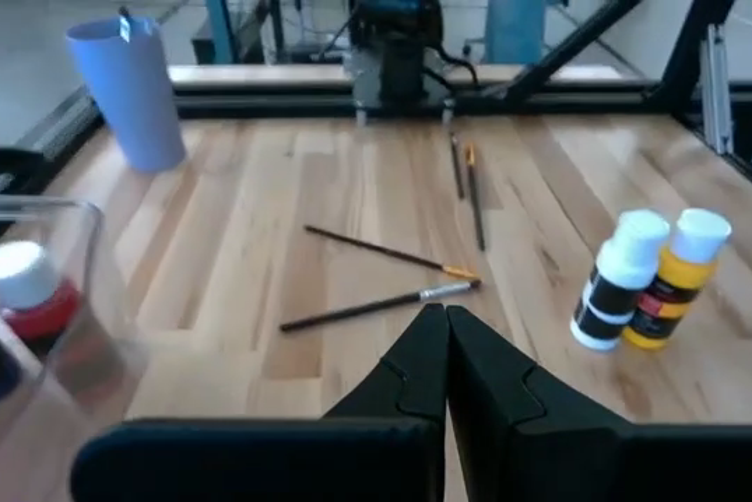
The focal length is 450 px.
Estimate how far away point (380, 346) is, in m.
0.309
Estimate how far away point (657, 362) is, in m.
0.304
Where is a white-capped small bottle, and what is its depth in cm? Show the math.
Position in the image: (626, 266)
Endpoints: (595, 266), (642, 290)
Size in the image = sqrt((642 - 595)**2 + (290 - 266)**2) = 53 px
Physical size ~ 3.0 cm
Distance = focal length * physical size / size in the image = 450 * 3.0 / 53 = 25.5 cm
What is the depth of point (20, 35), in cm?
333.7
